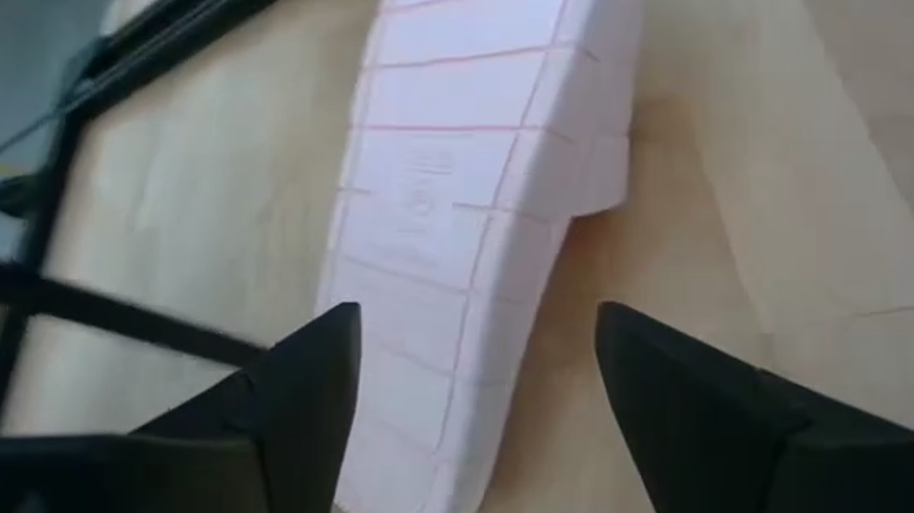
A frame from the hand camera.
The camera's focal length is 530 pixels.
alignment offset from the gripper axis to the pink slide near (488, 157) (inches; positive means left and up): -0.2, 0.9
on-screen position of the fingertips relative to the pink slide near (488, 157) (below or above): below
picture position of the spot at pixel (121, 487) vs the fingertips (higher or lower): lower
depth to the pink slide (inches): 6.2
